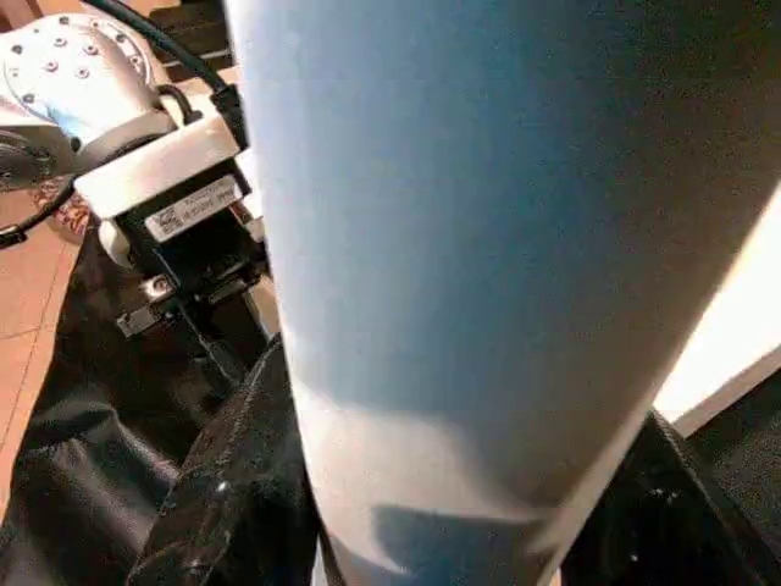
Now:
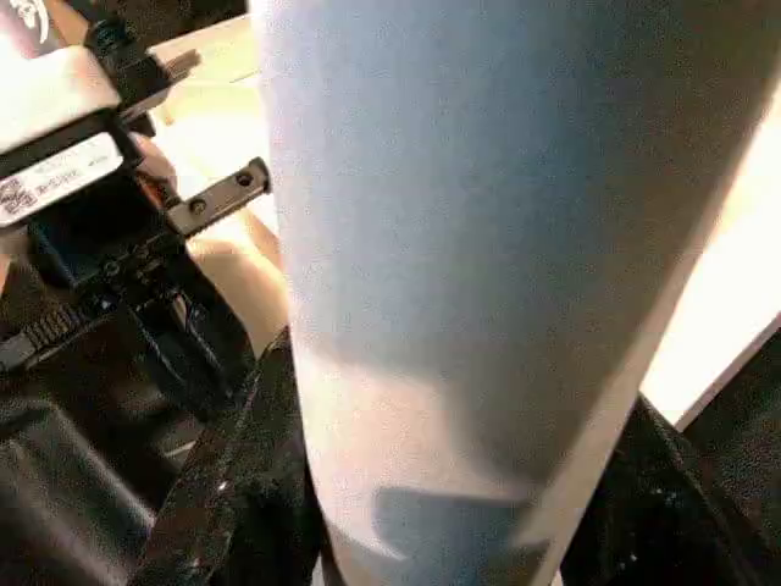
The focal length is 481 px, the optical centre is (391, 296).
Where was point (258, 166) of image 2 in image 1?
hidden
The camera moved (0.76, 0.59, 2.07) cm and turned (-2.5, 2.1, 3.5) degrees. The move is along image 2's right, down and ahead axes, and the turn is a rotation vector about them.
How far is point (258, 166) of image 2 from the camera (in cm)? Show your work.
Same point in image 1: hidden, so can't triangulate
Depth: about 23.6 cm
